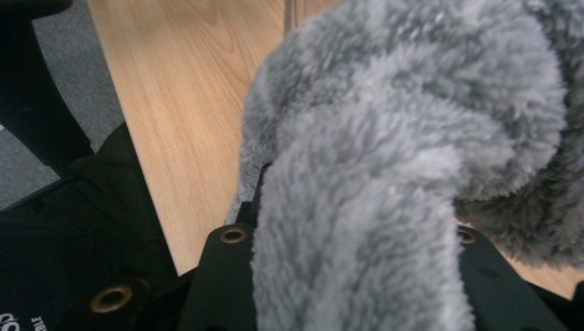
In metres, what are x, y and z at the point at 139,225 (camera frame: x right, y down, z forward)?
(-0.142, 0.056, 0.301)

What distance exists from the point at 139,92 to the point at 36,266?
0.15 m

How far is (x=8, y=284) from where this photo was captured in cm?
23.3

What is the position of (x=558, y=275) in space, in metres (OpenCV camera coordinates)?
(0.162, 0.067, 0.190)

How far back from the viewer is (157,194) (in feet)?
0.74

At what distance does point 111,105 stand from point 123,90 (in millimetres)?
881

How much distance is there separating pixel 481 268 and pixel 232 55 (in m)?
0.25

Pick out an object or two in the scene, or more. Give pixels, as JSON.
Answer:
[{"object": "grey cloth", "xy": [400, 136]}]

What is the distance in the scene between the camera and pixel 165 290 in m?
0.08

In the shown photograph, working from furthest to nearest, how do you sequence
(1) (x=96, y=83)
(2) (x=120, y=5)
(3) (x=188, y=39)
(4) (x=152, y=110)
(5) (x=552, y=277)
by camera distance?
1. (1) (x=96, y=83)
2. (2) (x=120, y=5)
3. (3) (x=188, y=39)
4. (4) (x=152, y=110)
5. (5) (x=552, y=277)

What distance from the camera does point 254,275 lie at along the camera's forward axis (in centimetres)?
6.9

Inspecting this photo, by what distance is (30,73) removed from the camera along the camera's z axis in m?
0.34

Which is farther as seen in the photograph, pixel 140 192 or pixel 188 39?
pixel 140 192

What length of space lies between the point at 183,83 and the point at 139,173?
11.0 cm

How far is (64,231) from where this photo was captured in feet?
0.94

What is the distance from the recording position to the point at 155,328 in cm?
6.9

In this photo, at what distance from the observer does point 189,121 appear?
9.77 inches

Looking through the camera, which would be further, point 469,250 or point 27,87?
point 27,87
